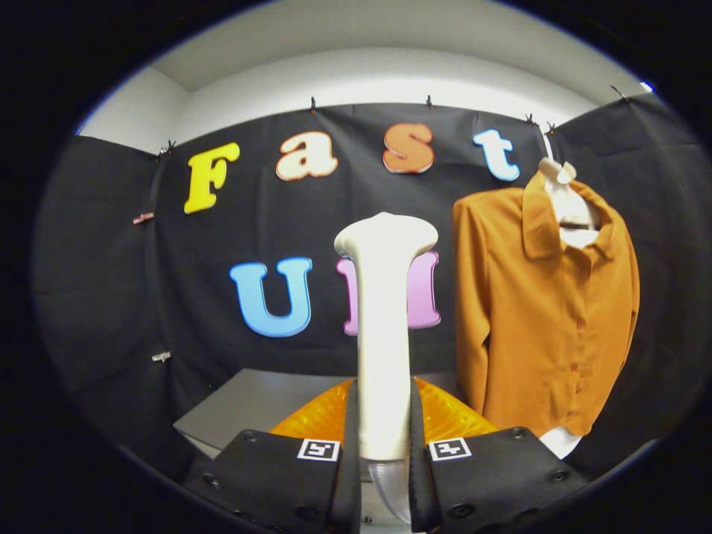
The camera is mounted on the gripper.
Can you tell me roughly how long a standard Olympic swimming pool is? A standard Olympic swimming pool is 50 metres long.
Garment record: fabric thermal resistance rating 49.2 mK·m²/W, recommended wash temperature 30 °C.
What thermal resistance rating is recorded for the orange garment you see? The recorded thermal resistance rating is 49.2 mK·m²/W.
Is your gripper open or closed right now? My gripper is closed around a white object.
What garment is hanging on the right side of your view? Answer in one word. Shirt
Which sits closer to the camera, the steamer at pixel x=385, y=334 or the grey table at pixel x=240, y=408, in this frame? the steamer
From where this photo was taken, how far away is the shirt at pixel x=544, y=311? 27.6 centimetres
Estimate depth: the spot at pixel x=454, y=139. 81.1 centimetres
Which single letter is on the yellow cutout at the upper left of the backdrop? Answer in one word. F
